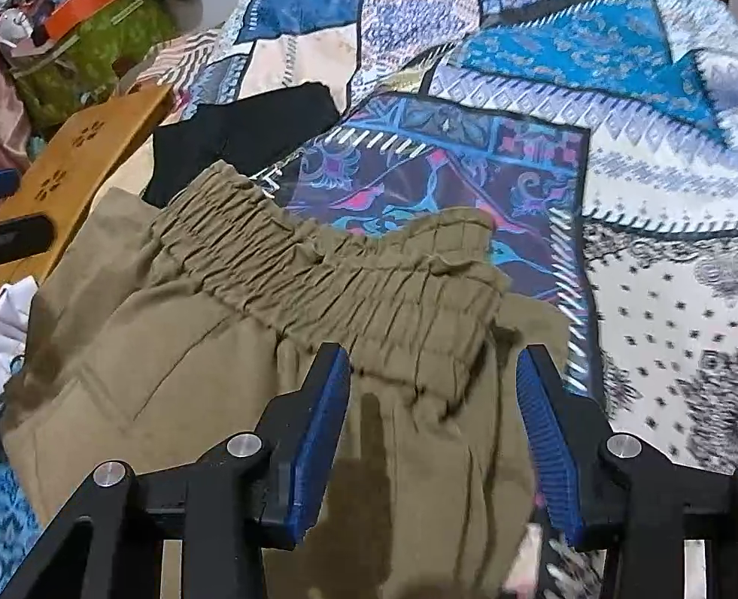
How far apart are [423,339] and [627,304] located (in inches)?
6.53

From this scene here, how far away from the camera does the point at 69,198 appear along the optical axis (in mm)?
609

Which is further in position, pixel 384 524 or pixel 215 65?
pixel 215 65

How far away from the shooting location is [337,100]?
1.746 feet

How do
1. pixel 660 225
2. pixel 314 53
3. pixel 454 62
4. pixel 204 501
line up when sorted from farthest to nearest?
1. pixel 314 53
2. pixel 454 62
3. pixel 660 225
4. pixel 204 501

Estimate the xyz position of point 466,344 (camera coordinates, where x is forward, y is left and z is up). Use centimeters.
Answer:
(13.2, -2.8, -1.3)

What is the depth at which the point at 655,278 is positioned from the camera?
0.26 meters

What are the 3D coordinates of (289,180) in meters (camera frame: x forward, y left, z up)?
(0.315, 0.057, 0.082)

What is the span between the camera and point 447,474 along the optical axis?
119 millimetres

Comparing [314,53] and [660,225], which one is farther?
[314,53]

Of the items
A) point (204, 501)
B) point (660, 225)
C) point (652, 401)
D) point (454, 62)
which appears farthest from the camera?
point (454, 62)

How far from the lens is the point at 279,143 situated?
0.47 m

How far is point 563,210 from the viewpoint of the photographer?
0.29 m

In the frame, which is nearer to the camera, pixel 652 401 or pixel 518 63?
pixel 652 401

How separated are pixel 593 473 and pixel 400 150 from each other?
274mm

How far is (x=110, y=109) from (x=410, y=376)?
2.998ft

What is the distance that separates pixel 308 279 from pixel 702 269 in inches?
10.05

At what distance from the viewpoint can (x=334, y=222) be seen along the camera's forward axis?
0.29 meters

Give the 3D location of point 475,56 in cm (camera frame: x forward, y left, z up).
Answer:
(33.8, -8.4, 19.9)

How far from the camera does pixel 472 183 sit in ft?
0.98

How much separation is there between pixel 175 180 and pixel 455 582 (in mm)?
513

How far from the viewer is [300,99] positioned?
20.60 inches

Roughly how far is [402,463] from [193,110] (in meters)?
0.59
